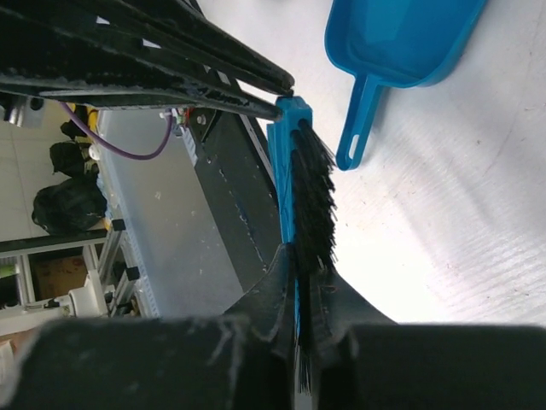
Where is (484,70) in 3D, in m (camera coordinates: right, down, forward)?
(0.133, -0.085, 0.220)

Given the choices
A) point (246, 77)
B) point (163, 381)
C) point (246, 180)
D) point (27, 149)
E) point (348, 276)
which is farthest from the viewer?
point (27, 149)

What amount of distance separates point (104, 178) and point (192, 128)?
525mm

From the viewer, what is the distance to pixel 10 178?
2.512m

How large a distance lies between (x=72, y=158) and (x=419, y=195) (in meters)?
2.830

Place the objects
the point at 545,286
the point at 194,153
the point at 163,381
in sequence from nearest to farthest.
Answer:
the point at 163,381
the point at 545,286
the point at 194,153

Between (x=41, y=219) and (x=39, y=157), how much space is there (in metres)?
0.468

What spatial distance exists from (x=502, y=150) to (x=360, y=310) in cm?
19.1

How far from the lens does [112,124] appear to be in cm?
85.8

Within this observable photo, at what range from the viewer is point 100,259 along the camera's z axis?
1007mm

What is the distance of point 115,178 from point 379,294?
0.751 meters

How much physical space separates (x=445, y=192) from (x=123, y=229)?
786 mm

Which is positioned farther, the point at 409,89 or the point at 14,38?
the point at 409,89

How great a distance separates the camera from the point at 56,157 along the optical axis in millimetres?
2630

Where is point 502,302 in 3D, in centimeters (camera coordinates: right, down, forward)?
(14.9, 6.3, 22.4)

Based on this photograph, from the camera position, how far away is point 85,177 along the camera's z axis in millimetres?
2590

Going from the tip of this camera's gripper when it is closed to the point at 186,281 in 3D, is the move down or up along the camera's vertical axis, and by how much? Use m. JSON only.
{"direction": "down", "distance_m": 0.109}

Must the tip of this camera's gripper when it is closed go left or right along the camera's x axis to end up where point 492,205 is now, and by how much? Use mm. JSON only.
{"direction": "right", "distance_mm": 130}

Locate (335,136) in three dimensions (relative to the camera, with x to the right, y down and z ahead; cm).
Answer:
(5.6, -6.2, 32.6)

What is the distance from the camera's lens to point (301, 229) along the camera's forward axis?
0.117m

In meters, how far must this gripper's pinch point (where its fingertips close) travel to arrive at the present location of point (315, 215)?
0.038

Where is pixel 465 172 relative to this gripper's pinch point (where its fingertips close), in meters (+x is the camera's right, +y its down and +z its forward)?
(0.118, -0.039, 0.088)

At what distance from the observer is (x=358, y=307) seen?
8.4cm

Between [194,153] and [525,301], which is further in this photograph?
[194,153]

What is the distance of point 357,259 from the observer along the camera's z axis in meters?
0.321

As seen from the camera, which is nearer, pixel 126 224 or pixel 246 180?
pixel 246 180

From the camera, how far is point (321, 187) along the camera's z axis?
0.112m
